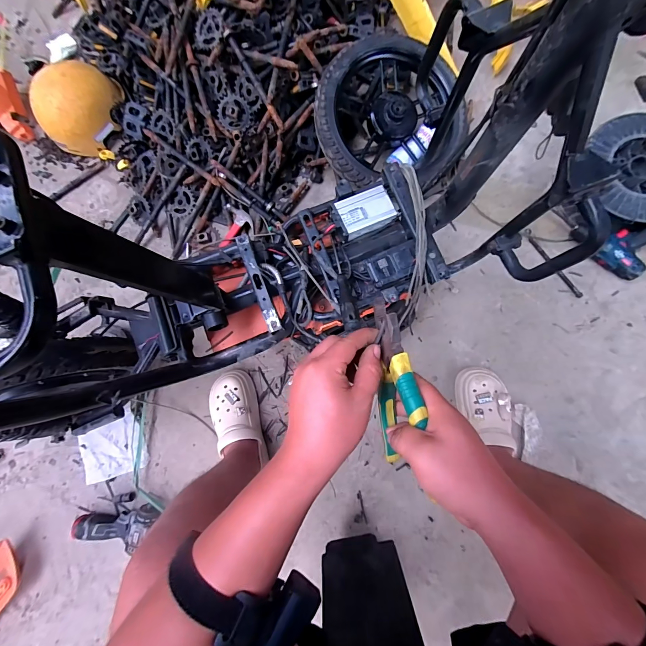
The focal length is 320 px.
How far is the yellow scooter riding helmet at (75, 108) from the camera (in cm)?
88.8
